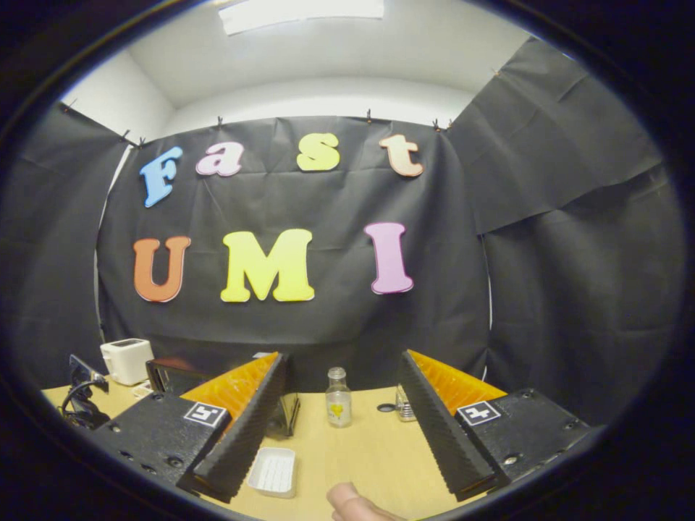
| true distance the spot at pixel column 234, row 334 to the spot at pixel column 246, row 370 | 74.2cm |
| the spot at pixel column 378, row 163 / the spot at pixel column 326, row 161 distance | 23.1cm |
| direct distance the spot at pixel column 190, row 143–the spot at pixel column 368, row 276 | 115.5cm |
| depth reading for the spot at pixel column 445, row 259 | 88.1cm |
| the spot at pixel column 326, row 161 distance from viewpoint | 91.1cm |
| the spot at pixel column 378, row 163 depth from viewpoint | 93.6cm |
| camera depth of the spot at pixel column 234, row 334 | 72.8cm |
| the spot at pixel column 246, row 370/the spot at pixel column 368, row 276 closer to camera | The spot at pixel column 246, row 370 |
